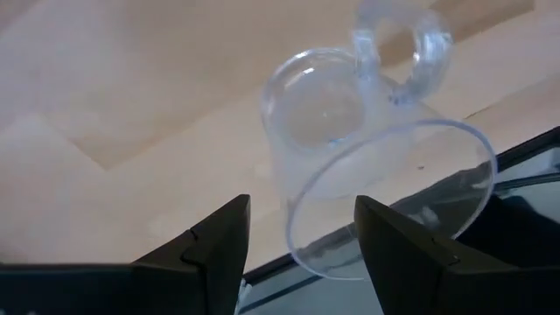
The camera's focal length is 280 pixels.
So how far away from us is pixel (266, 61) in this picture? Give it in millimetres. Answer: That's 138 millimetres.
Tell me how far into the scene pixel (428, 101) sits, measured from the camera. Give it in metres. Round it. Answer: Roughly 0.17 metres.
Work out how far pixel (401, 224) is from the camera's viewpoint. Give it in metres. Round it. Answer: 0.08 metres, roughly.
